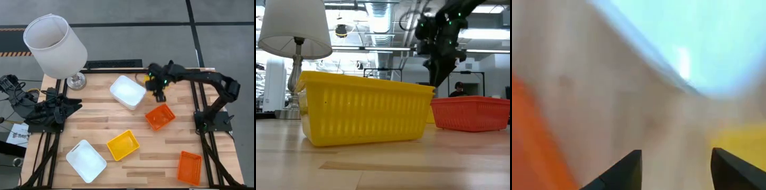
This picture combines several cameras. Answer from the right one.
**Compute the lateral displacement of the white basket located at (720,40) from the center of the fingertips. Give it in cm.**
right 5.9

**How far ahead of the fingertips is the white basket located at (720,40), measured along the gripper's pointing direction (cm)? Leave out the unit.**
15.0

